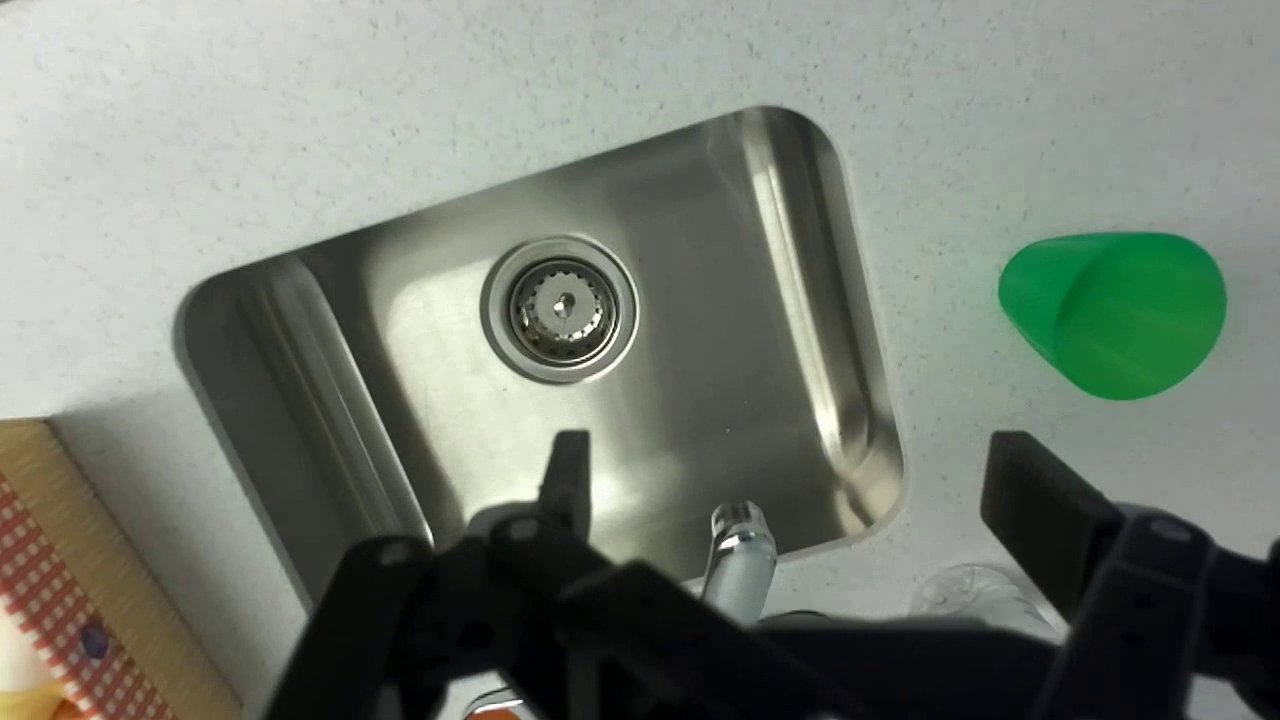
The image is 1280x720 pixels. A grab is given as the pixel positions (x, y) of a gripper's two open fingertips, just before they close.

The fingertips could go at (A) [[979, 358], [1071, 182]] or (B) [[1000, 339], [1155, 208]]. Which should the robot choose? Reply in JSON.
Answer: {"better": "B", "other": "slips"}

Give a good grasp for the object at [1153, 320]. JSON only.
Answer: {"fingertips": [[1031, 375], [1119, 211]]}

